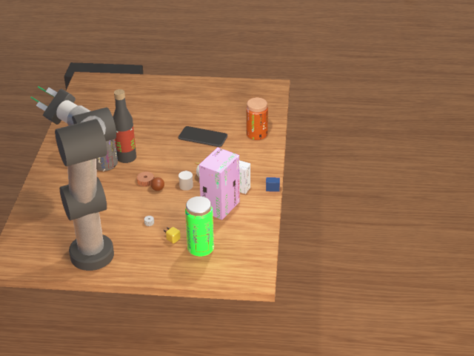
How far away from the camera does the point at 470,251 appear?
3.265 meters

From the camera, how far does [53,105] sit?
2.287 metres

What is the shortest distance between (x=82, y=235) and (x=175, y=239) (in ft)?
0.832

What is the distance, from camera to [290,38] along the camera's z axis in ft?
15.105

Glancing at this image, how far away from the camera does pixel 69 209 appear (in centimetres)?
203.9

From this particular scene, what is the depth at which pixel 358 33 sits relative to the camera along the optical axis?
4636 mm

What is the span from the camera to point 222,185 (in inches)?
88.73

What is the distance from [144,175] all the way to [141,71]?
1363 mm

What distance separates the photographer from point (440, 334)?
9.637 ft

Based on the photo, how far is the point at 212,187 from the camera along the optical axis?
89.28 inches

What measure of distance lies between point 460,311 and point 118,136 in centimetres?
140.3

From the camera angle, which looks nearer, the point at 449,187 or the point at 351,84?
the point at 449,187

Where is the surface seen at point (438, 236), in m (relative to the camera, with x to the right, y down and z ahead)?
(0.795, 0.232, 3.333)

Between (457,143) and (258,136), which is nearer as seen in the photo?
(258,136)

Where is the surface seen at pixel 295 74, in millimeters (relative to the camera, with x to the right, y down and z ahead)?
(300, -526, 4306)

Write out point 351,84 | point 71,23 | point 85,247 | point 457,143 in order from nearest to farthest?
1. point 85,247
2. point 457,143
3. point 351,84
4. point 71,23

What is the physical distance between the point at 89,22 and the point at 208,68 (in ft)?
2.809
